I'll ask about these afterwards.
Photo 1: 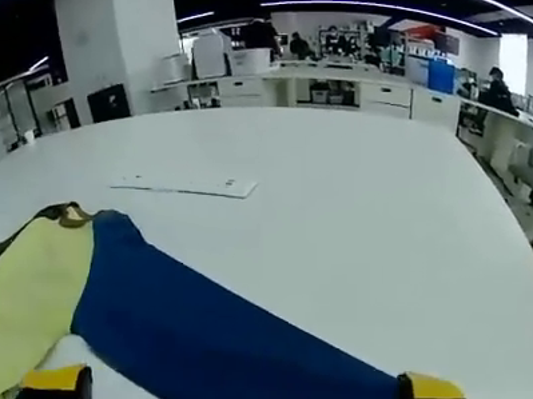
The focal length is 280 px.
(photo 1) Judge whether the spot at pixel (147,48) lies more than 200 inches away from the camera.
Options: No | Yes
No
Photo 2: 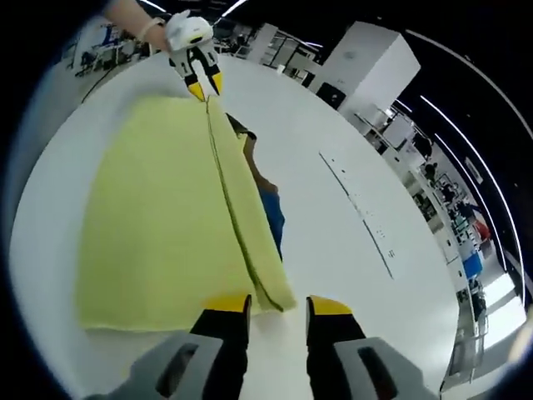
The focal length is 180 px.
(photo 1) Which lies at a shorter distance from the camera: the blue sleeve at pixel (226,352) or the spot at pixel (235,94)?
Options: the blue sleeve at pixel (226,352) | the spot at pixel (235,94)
the blue sleeve at pixel (226,352)
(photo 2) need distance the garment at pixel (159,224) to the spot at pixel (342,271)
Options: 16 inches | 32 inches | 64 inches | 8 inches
8 inches
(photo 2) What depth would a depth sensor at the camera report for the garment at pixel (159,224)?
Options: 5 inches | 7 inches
5 inches
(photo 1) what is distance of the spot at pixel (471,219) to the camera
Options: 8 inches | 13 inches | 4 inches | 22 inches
13 inches
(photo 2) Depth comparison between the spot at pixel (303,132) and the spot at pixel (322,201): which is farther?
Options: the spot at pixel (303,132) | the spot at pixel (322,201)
the spot at pixel (303,132)
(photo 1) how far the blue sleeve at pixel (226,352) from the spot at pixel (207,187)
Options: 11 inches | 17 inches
11 inches
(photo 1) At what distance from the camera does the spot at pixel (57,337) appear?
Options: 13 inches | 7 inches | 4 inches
7 inches
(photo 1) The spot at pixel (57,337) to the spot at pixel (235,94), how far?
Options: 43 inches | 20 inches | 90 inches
90 inches
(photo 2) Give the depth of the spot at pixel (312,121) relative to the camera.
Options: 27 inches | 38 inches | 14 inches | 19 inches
19 inches
